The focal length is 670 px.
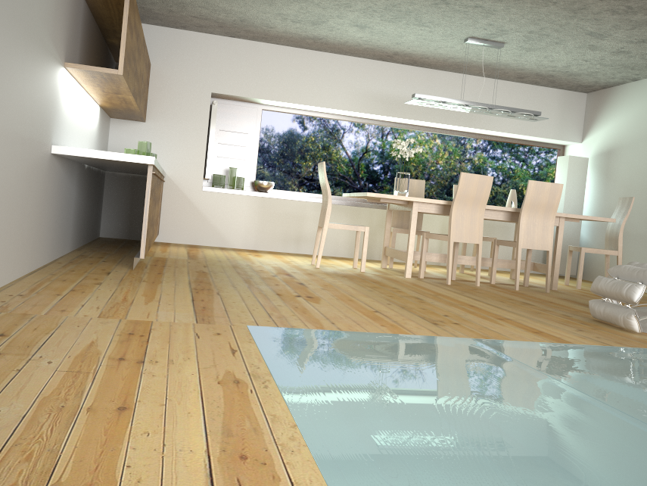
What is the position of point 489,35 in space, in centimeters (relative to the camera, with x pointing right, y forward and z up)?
(166, 661, 206)

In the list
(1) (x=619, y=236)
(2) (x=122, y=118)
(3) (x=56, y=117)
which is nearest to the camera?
(3) (x=56, y=117)

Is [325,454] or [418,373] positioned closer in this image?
[325,454]

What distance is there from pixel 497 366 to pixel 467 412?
738 millimetres

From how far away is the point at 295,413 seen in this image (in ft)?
5.99

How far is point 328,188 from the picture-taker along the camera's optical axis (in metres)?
6.40

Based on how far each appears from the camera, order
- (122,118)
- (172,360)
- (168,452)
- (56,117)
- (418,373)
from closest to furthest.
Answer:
(168,452), (172,360), (418,373), (56,117), (122,118)

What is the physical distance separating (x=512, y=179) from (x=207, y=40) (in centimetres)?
442

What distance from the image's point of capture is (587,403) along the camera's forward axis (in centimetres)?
223

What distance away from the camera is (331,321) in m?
3.40

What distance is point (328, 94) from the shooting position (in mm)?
8083

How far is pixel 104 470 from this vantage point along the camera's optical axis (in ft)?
4.42

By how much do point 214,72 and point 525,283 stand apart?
421 centimetres

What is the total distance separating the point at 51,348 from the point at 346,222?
6.10 meters

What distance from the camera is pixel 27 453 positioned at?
1.40 metres

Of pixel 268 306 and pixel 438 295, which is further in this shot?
pixel 438 295

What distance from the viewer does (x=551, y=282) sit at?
6554 mm

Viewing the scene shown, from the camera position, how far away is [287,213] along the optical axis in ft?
26.5

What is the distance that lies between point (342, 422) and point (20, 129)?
2.64 metres

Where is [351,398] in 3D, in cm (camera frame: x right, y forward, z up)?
(8, 202, -47)

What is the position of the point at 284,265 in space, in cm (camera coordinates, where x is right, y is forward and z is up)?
(-37, 634, -21)

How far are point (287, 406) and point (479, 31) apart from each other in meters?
5.51

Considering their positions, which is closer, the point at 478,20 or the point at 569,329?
the point at 569,329
